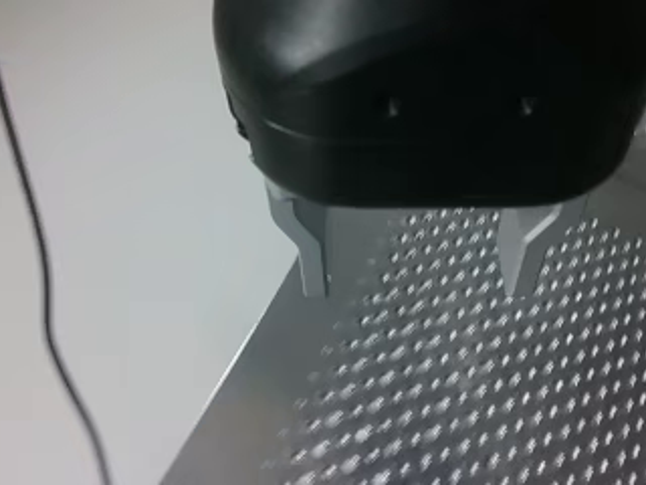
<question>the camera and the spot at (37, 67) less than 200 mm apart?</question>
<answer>Nope</answer>
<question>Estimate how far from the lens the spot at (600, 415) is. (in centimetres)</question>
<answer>40.0 cm</answer>
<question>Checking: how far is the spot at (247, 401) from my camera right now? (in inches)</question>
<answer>14.6 in</answer>
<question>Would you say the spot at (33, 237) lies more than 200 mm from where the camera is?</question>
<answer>Yep</answer>
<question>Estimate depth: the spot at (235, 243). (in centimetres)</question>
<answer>44.9 cm</answer>
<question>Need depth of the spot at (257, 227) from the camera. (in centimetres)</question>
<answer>46.1 cm</answer>
